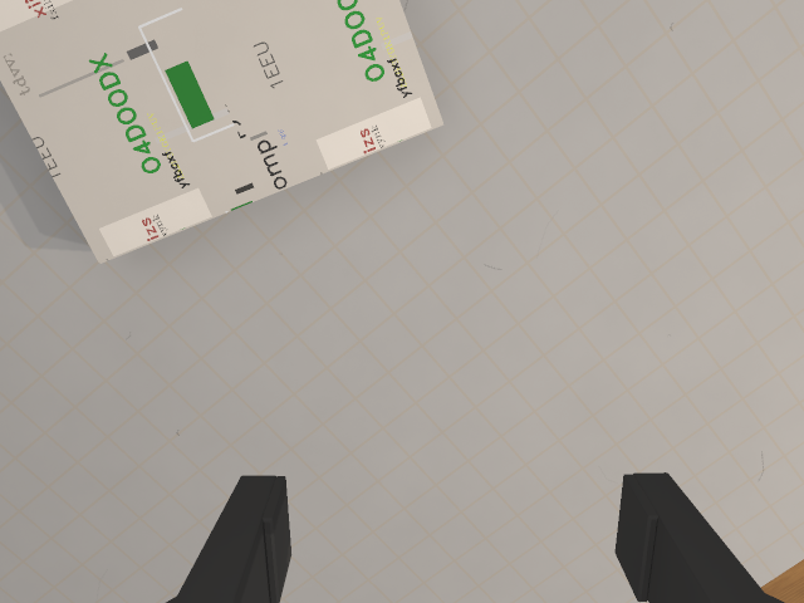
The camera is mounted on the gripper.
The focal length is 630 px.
sideways + vertical offset from gripper axis to the book
Answer: left 117 millimeters; up 86 millimeters
What's the distance between the gripper's fingertips and point column 753, row 440?
Answer: 380 millimeters
How far should I advance the hand so its fingertips are level with the book?
Answer: 230 millimeters
How much space is there between your fingertips and point column 331, row 470?
Answer: 304 millimeters
Point column 211, row 523 — how much sideways and how much up or down to line up?
Answer: left 145 millimeters; down 192 millimeters
From the tips of the fingers, how far forward along the approach axis is point column 211, row 523?
Answer: 250 millimeters
